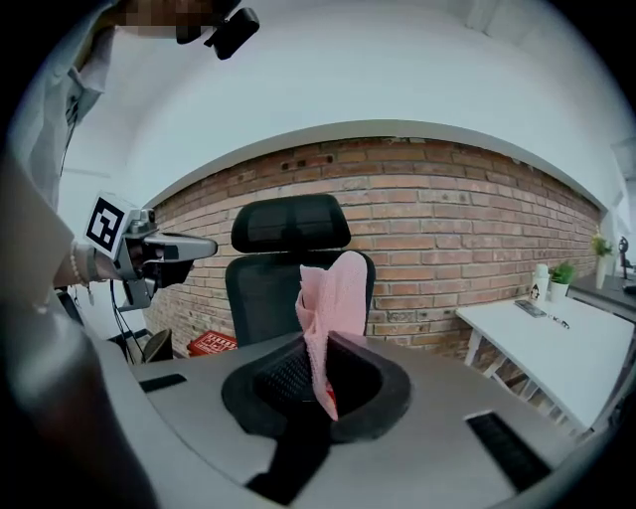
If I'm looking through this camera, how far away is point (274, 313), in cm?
about 52.2 centimeters
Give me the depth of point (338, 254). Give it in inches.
about 22.4 inches
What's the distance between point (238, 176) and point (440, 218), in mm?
about 1036 millimeters
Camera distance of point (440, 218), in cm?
about 54.0 centimeters
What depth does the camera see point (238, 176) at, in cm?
about 72.2 centimeters
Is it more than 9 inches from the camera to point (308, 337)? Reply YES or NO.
NO
